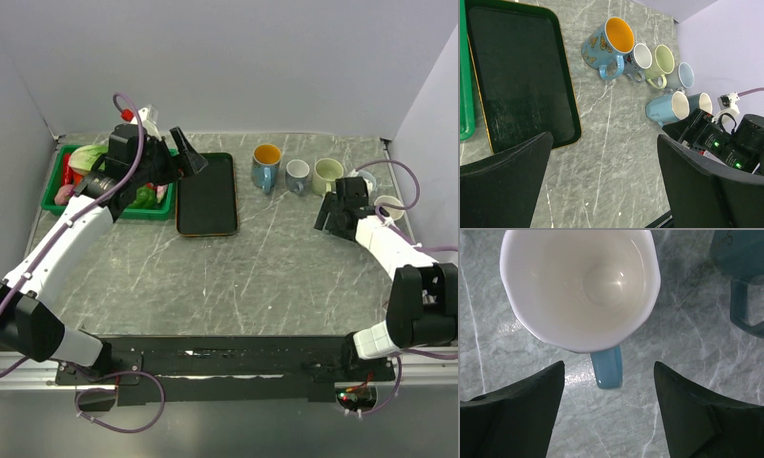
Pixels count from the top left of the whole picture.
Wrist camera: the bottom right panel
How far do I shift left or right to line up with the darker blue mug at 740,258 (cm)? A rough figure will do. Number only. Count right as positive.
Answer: 10
